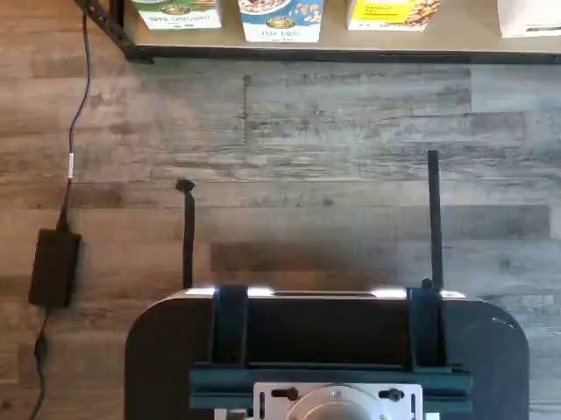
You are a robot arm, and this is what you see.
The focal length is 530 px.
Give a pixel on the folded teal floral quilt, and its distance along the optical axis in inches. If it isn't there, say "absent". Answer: absent
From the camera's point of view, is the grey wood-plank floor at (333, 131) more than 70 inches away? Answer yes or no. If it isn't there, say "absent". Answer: no
